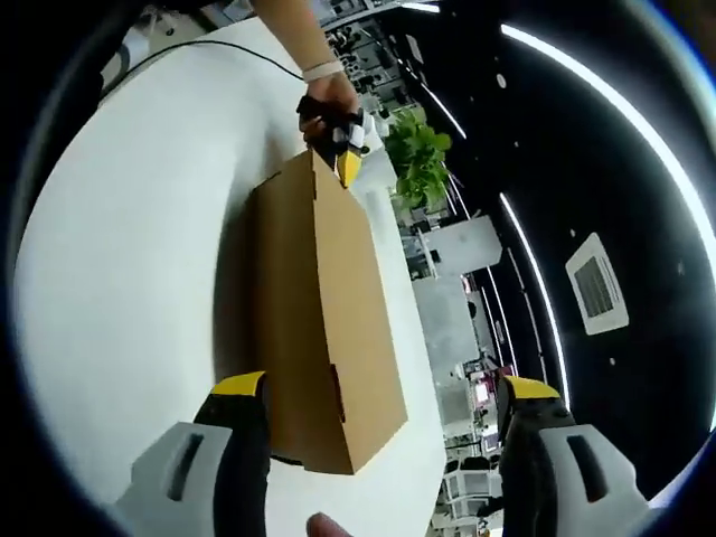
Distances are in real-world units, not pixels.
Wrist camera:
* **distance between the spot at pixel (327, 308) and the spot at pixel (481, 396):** 361.4 cm
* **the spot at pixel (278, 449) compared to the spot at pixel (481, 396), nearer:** the spot at pixel (278, 449)
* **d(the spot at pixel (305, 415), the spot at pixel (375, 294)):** 17.0 cm
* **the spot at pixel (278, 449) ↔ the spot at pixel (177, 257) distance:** 17.8 cm
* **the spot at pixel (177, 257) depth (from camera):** 14.4 cm
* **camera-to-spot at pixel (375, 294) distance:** 28.5 cm
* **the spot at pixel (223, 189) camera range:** 21.0 cm
